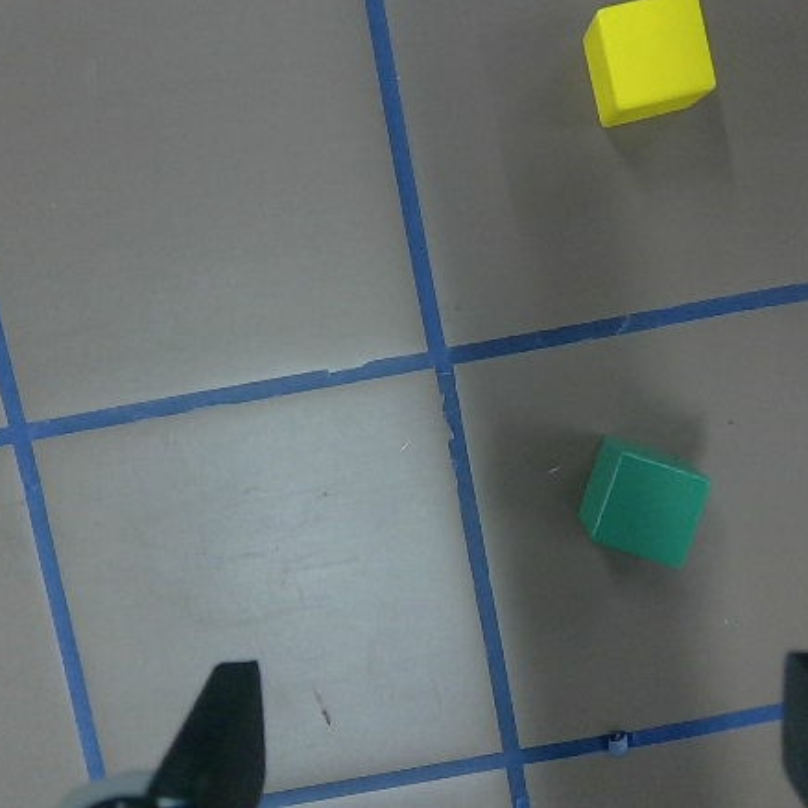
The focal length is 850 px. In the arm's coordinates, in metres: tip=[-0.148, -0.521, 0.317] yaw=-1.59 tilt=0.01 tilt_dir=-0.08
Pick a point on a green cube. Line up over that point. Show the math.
Green cube: at (642, 495)
Spot straight below the gripper: (471, 418)
Gap right in the picture ~ 0.085 m
Gap up in the picture ~ -0.032 m
Picture right, in the arm's axes = (cos(yaw), sin(yaw)) = (cos(-1.59), sin(-1.59)) = (-0.019, -1.000)
Picture up, in the arm's axes = (-sin(yaw), cos(yaw)) = (1.000, -0.019)
Move = gap right * picture right + gap up * picture up = 0.085 * (-0.019, -1.000) + (-0.032) * (1.000, -0.019) = (-0.034, -0.084) m
Target = tip + move = (-0.148, -0.521) + (-0.034, -0.084) = (-0.182, -0.605) m
Length of the move = sqrt((-0.034)**2 + (-0.084)**2) = 0.091 m
Already lined up (within 0.02 m)? 0.091 >= 0.02, so no
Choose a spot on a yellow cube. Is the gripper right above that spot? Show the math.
Yellow cube: at (648, 50)
Spot straight below the gripper: (471, 418)
Gap right in the picture ~ 0.084 m
Gap up in the picture ~ 0.187 m
Picture right, in the arm's axes = (cos(yaw), sin(yaw)) = (cos(-1.59), sin(-1.59)) = (-0.019, -1.000)
Picture up, in the arm's axes = (-sin(yaw), cos(yaw)) = (1.000, -0.019)
Move = gap right * picture right + gap up * picture up = 0.084 * (-0.019, -1.000) + 0.187 * (1.000, -0.019) = (0.185, -0.088) m
Target = tip + move = (-0.148, -0.521) + (0.185, -0.088) = (0.037, -0.609) m
Length of the move = sqrt(0.185**2 + (-0.088)**2) = 0.205 m
Lined up (within 0.02 m)? 0.205 >= 0.02, so no
